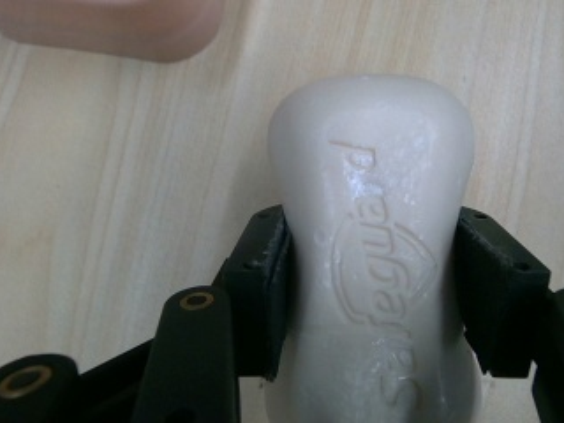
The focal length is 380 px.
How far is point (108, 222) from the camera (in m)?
0.131
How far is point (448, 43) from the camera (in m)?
0.139
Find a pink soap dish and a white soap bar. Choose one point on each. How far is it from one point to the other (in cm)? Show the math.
Pink soap dish: pixel (152, 30), depth ≈ 11.5 cm
White soap bar: pixel (369, 136), depth ≈ 7.6 cm
Offset across the image ≈ 7.4 cm
Depth offset = 11.5 - 7.6 = 3.9 cm
Total distance = sqrt(offset across the image^2 + depth offset^2) = sqrt(7.4^2 + 3.9^2) = 8.4 cm
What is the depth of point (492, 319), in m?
0.071
